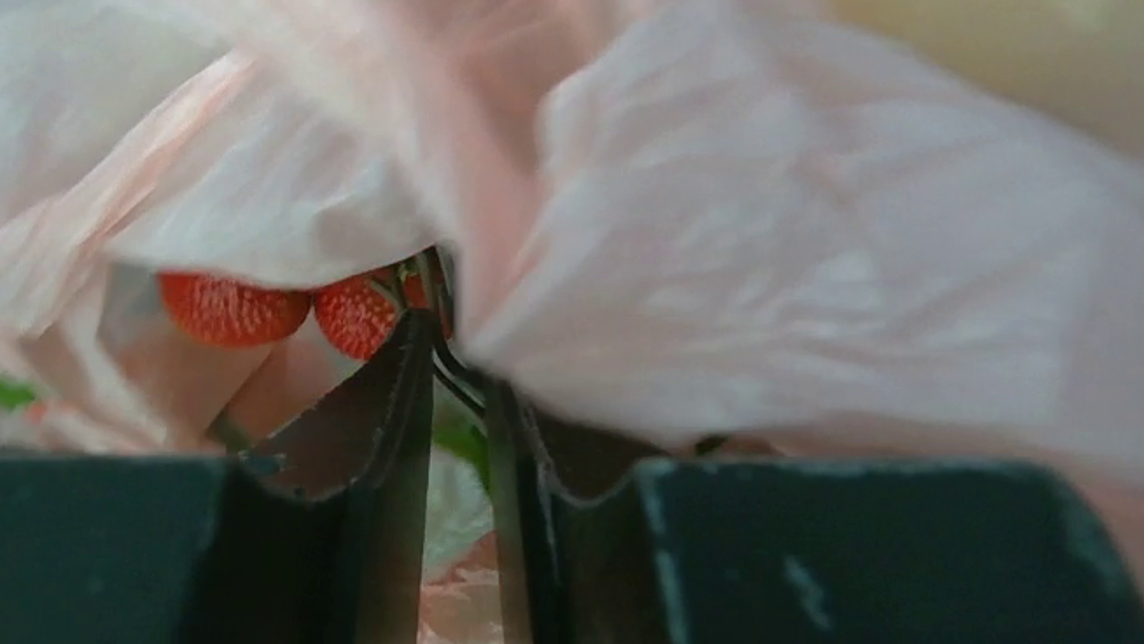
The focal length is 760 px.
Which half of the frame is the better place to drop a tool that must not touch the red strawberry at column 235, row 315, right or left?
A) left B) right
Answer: B
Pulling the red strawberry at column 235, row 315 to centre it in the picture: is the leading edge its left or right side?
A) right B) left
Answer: A
